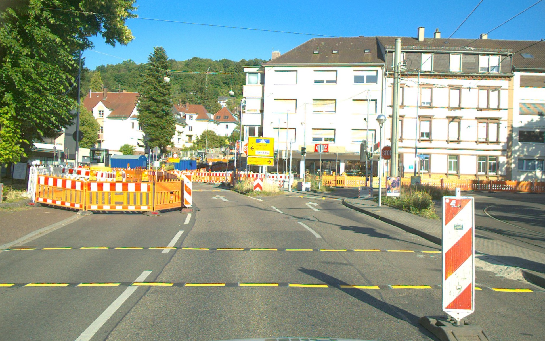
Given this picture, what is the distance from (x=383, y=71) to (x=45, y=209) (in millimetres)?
39009

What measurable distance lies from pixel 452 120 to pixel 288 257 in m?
43.9

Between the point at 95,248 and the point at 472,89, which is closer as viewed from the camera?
the point at 95,248

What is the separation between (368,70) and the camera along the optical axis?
48.3 meters

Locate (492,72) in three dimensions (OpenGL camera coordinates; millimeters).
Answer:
(22532, 9534, -47887)

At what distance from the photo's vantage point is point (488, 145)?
47629mm

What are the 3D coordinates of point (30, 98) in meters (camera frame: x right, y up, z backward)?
(-8.72, 2.34, -16.19)

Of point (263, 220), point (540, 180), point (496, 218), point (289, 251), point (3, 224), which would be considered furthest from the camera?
point (540, 180)

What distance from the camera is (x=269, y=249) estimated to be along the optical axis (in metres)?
8.84

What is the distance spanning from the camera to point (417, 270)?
7.06 meters

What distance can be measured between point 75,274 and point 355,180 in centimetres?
3700

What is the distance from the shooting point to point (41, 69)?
53.7 ft

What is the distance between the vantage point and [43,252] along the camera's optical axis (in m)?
8.57

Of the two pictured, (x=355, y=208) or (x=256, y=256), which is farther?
(x=355, y=208)

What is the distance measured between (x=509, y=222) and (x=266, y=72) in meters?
36.8

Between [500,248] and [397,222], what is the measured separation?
4527mm

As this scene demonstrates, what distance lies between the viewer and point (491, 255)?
8201 mm

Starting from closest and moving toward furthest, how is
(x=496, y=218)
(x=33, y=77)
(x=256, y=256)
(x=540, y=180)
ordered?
1. (x=256, y=256)
2. (x=33, y=77)
3. (x=496, y=218)
4. (x=540, y=180)

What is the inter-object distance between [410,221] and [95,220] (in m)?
9.24

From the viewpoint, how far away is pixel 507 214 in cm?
1925

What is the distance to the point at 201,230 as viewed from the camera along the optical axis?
11.3m

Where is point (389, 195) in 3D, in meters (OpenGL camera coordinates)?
(5.32, -1.25, -21.71)
